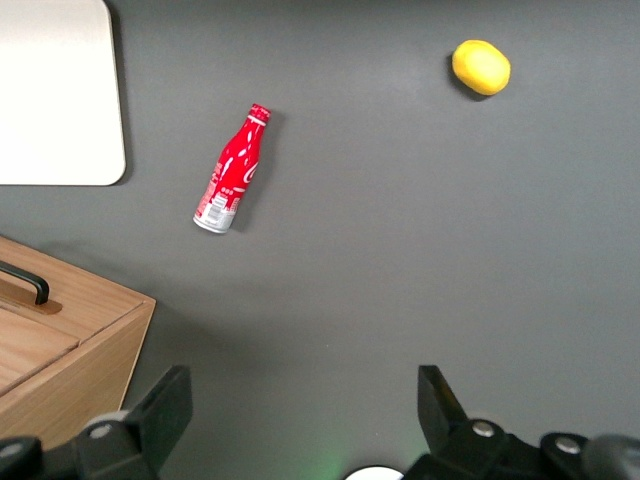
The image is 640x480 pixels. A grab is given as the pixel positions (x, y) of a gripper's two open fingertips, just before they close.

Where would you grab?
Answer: [[215, 158], [259, 180]]

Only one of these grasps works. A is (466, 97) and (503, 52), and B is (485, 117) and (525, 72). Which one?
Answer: A

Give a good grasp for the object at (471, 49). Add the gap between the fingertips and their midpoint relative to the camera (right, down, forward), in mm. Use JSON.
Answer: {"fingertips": [[458, 90], [498, 47]], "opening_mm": 75, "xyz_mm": [211, -235, 525]}

